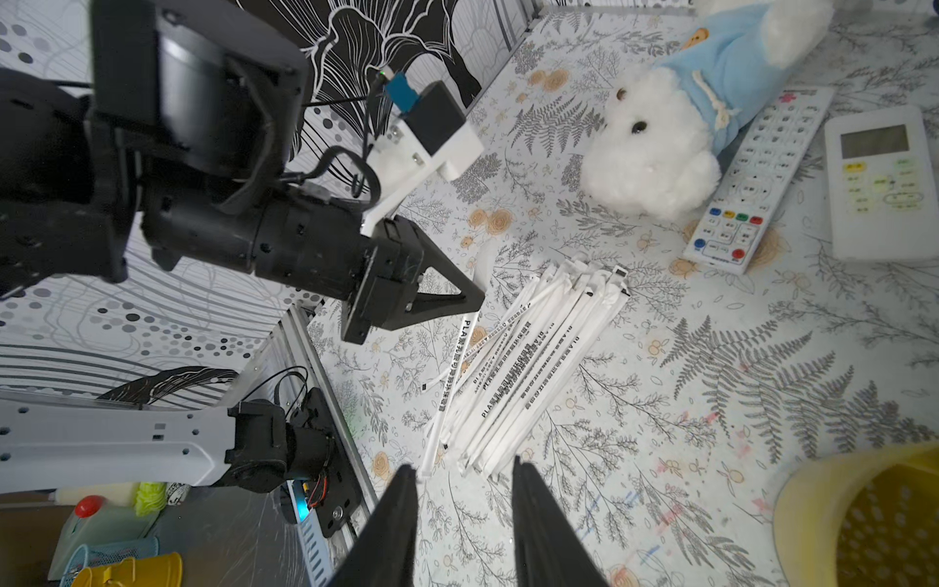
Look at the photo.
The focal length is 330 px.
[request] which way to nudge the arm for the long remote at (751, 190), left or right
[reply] Right, as far as I can tell.
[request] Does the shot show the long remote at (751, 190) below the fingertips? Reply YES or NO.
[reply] NO.
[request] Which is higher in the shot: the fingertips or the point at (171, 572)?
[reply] The fingertips are higher in the shot.
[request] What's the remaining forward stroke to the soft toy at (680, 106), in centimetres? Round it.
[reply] Roughly 26 centimetres.
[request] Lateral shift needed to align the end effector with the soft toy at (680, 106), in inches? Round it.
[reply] Roughly 7 inches right for the soft toy at (680, 106).
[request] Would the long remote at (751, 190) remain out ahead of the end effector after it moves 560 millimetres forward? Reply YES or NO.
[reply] NO
